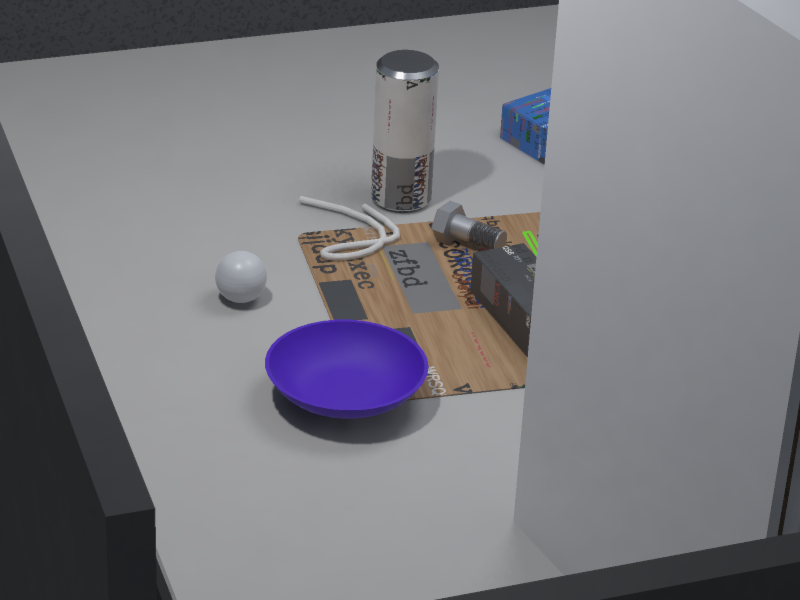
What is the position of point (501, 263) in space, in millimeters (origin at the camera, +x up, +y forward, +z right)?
(29, 1807, 81)

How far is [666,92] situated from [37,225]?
0.40m

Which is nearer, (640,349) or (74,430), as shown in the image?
(74,430)

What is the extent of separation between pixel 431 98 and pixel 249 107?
26.6 cm

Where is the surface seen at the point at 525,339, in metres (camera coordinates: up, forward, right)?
(-0.031, 1.757, 0.098)

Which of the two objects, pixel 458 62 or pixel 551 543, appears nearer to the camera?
pixel 551 543

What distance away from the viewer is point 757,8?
120.4 centimetres

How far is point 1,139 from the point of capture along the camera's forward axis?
45.18 inches

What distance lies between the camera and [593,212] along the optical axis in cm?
139.4

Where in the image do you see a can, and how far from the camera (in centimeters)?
(404, 130), 190.1 centimeters

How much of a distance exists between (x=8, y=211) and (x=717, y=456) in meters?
0.47

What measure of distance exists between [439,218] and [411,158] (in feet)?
0.20

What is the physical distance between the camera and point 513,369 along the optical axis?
1746 millimetres

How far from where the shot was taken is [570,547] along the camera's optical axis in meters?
1.52

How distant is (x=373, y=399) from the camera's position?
5.564 feet

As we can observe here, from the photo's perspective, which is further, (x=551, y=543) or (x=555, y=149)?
(x=551, y=543)

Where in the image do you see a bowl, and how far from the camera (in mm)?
(346, 368), 1730 mm

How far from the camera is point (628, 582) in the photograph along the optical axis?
1.01 meters

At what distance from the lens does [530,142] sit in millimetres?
2037
